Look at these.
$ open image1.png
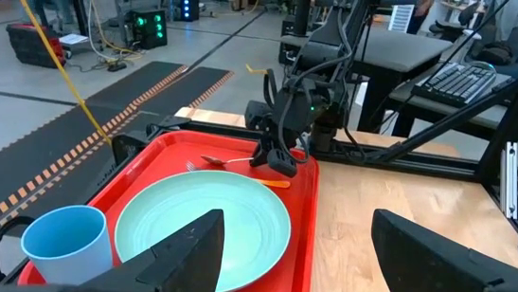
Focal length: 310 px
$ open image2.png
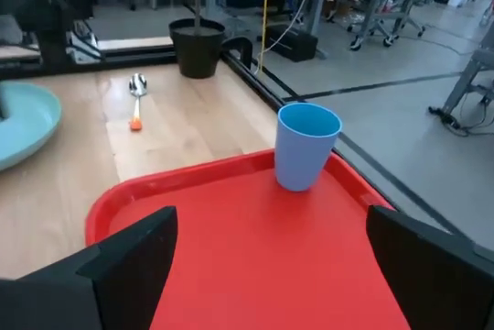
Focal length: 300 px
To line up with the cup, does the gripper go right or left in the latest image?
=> right
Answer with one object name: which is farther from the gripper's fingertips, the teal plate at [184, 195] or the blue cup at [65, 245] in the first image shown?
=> teal plate
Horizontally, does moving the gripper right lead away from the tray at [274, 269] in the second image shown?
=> no
